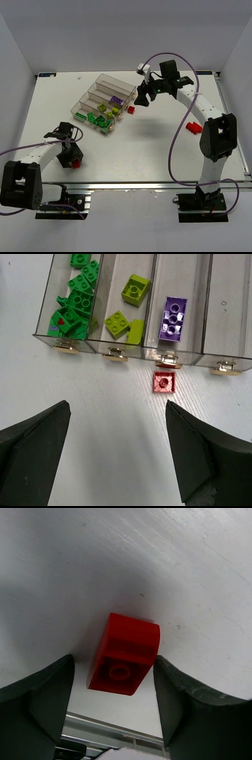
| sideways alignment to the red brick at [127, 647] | 9 mm to the right. |
